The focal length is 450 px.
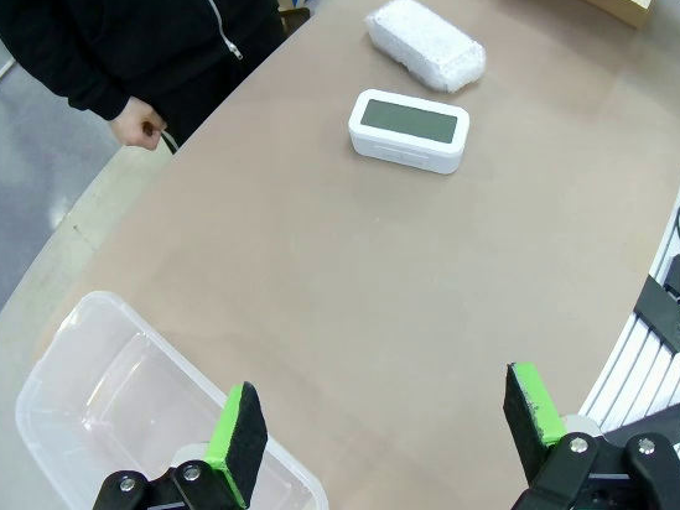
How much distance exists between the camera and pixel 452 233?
496mm

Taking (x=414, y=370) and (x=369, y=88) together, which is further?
(x=369, y=88)

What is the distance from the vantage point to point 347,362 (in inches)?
18.36

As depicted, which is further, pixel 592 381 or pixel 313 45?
pixel 313 45

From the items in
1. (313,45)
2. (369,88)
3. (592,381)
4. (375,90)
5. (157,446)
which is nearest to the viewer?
(592,381)

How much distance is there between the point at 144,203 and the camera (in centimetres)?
56.3

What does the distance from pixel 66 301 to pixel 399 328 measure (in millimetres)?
445

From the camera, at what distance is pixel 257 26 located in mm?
684

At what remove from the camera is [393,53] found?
56.9cm

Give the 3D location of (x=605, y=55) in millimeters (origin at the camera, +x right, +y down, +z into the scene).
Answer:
(402, -309, 554)

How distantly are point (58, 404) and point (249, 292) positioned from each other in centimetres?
27.4

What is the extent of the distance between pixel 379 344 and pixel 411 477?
0.479 ft

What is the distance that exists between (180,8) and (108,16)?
0.107 metres

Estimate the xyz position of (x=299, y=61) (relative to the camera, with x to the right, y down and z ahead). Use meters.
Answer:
(-0.061, -0.281, 0.608)

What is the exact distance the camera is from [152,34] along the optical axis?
0.563 m

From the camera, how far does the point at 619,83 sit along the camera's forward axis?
21.08 inches

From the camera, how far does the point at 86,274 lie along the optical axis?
543mm

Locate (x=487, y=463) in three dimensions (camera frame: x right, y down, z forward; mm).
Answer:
(151, 217, 413)

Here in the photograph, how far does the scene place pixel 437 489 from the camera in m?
0.411

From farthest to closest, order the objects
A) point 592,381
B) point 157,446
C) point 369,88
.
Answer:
point 369,88 → point 157,446 → point 592,381

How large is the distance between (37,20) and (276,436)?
618 mm

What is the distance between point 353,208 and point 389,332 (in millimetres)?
150

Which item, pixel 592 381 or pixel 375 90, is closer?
pixel 592 381
